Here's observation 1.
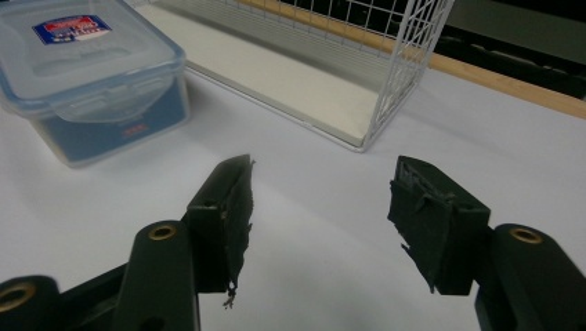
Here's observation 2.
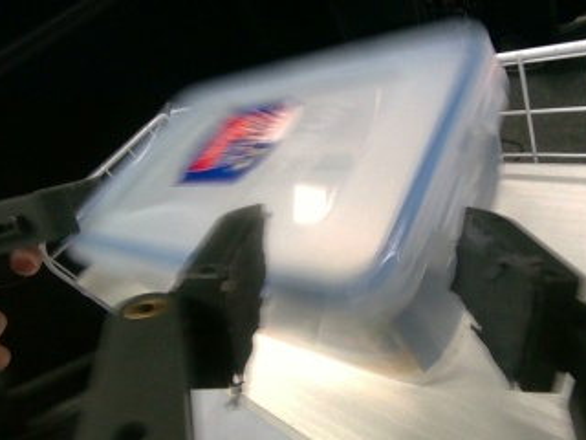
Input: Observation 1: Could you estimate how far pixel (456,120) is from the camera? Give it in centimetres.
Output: Approx. 31.9 cm
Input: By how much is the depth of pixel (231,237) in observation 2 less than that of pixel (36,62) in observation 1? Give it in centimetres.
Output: 13.6 cm
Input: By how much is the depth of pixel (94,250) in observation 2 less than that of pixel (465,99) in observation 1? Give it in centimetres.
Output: 12.8 cm
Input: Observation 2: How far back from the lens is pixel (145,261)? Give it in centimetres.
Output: Approx. 19.5 cm
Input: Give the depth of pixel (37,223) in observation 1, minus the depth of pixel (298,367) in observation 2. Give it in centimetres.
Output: -18.2 cm
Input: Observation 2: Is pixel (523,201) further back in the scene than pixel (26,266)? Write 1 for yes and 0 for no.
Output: 1
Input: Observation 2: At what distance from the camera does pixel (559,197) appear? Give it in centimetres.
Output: Approx. 39.5 cm
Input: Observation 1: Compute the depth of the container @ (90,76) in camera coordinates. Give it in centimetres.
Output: Approx. 21.4 cm
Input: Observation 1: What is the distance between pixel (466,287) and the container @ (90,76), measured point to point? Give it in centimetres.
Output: Approx. 25.3 cm
